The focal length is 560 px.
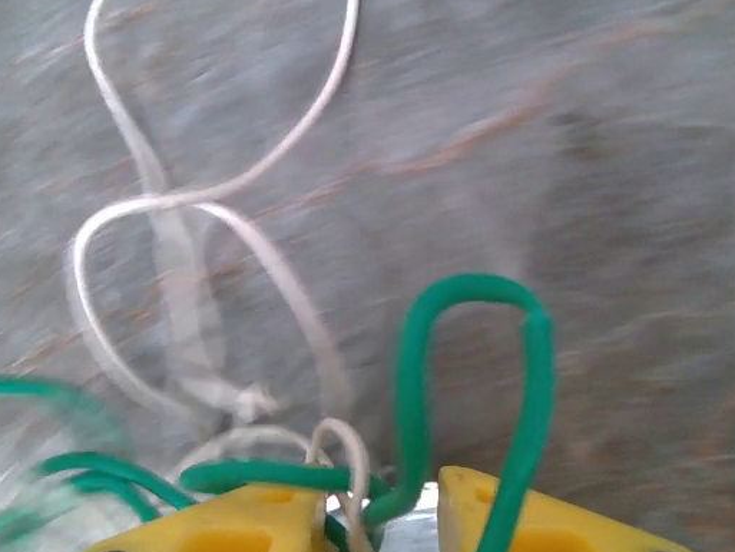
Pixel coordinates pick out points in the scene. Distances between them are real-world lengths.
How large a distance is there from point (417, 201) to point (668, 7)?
45 millimetres

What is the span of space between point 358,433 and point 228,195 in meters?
0.05

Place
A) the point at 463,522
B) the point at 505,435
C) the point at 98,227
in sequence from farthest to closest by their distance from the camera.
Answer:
1. the point at 98,227
2. the point at 505,435
3. the point at 463,522

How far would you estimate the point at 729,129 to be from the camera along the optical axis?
0.07 m

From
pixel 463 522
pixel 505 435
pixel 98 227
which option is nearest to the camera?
pixel 463 522

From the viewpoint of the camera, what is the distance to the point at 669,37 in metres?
0.07

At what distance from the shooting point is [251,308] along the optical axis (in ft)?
0.36

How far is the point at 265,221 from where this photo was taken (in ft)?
0.35

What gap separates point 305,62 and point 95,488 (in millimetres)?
111

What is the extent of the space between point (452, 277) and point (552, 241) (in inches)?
0.66

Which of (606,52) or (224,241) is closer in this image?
(606,52)

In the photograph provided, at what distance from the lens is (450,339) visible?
0.310ft

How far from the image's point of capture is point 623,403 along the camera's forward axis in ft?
0.28

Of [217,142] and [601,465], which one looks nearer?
[601,465]

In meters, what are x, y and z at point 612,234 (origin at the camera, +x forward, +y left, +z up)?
(0.081, -0.036, 0.006)

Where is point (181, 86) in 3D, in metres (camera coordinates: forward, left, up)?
(0.111, 0.036, 0.037)

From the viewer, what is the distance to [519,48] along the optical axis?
0.274ft

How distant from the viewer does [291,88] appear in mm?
101

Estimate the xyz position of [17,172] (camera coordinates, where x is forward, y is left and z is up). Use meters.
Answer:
(0.134, 0.082, 0.024)

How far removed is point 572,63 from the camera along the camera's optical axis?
0.08 metres

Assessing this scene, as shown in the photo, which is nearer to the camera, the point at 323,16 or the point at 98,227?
the point at 323,16

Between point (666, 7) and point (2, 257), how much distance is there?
0.15 metres
